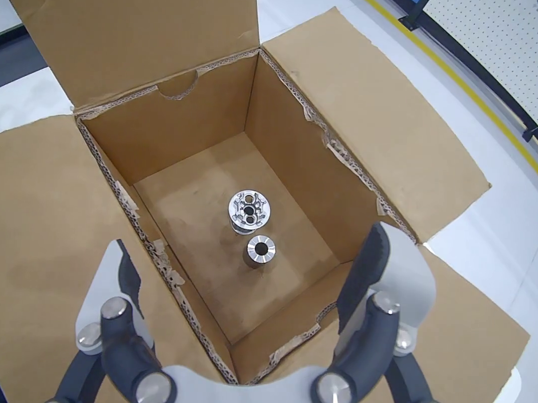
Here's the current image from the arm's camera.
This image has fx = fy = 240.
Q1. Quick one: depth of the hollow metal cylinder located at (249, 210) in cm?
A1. 33.3 cm.

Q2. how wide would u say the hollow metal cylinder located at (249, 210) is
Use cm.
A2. 5.6 cm.

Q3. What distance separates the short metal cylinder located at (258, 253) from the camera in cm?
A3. 33.3 cm.

